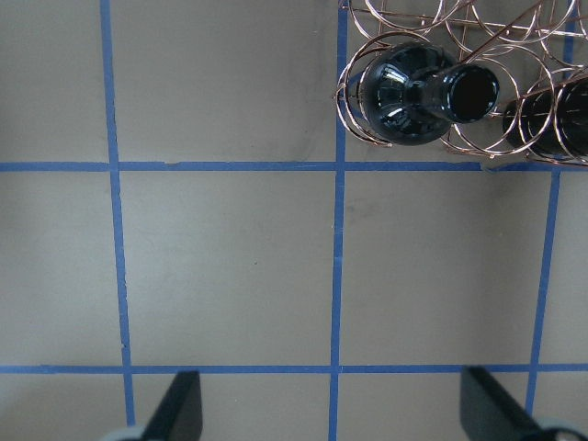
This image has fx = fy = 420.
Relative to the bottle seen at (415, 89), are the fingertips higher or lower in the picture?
Lower
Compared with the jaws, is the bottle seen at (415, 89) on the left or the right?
Right
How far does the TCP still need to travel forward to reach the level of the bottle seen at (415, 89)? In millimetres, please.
108 mm
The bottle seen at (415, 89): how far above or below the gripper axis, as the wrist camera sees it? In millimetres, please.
128 mm up
